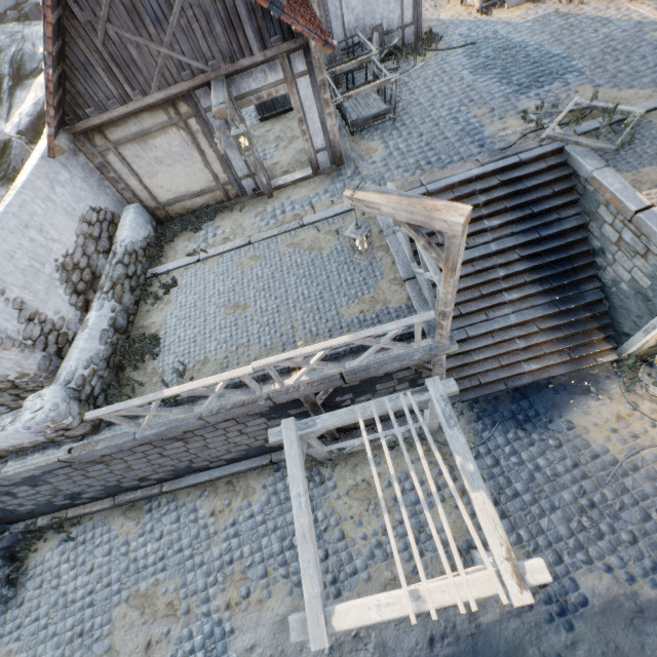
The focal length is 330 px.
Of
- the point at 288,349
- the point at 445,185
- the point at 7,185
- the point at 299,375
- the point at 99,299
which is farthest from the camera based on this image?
the point at 7,185

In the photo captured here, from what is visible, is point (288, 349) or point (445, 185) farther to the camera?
point (445, 185)

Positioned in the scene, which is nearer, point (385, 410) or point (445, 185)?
point (385, 410)

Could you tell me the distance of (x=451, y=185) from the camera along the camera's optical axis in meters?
8.00

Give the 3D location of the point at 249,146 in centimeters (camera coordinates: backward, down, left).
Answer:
(-674, -374, 161)

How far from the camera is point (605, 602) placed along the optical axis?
20.4 feet

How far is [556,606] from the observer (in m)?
6.35

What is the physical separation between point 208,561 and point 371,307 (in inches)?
290

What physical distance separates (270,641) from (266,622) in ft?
1.05

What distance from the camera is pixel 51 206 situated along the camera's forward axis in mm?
6961

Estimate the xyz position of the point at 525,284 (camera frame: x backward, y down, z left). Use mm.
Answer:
(-8211, -1091, -4914)

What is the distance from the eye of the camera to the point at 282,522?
320 inches

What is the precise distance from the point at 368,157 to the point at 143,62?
18.0 ft

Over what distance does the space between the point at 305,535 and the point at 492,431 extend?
527 cm

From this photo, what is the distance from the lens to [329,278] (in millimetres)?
7363

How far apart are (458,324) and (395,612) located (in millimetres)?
5972

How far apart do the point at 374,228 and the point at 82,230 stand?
6.78 metres

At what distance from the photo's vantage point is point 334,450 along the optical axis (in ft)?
26.0

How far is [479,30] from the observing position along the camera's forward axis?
36.9 ft

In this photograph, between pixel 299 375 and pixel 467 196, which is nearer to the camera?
pixel 299 375

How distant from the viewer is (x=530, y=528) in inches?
276

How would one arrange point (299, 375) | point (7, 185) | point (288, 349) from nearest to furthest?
point (299, 375) → point (288, 349) → point (7, 185)

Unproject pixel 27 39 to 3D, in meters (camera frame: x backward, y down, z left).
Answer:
(-13.71, -12.06, 12.58)
